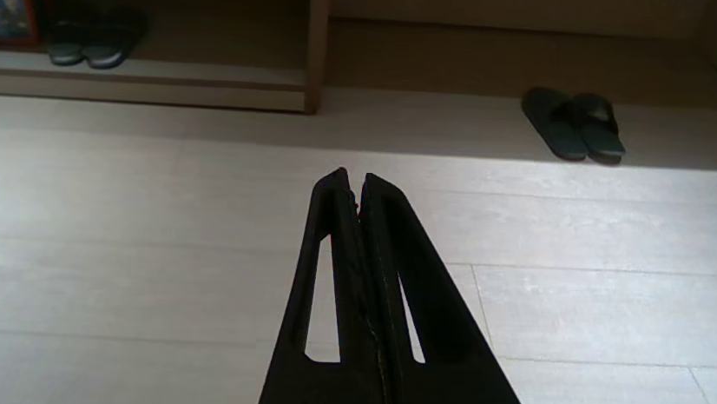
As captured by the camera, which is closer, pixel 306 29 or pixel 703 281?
pixel 703 281

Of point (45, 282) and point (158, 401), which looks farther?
point (45, 282)

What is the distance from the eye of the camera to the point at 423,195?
1152 mm

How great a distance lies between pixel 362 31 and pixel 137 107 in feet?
2.341

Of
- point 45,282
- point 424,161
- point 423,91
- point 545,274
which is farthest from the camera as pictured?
point 423,91

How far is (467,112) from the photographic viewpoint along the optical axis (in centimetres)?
140.5

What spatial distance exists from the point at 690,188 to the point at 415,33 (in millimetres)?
839

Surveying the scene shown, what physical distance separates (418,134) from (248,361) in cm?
69.8

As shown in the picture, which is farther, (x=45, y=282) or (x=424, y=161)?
(x=424, y=161)

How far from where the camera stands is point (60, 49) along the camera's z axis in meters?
1.229

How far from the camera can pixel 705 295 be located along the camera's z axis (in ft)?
3.420

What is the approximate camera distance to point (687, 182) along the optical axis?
4.220 ft

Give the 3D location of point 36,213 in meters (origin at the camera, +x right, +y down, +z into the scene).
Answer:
(-0.595, 0.020, 0.990)

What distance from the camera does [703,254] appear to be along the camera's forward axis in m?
1.120

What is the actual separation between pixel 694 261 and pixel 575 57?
2.539 feet

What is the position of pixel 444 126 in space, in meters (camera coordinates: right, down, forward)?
(0.201, -0.180, 1.351)

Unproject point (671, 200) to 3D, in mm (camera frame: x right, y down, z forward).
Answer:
(657, -4, 1233)

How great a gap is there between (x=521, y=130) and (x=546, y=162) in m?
0.122

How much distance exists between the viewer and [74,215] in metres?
0.998

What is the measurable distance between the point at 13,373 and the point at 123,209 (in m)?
0.358

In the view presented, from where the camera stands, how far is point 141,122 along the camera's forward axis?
1231mm

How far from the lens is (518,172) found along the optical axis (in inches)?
49.18

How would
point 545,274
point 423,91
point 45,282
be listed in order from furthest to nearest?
point 423,91 > point 545,274 > point 45,282
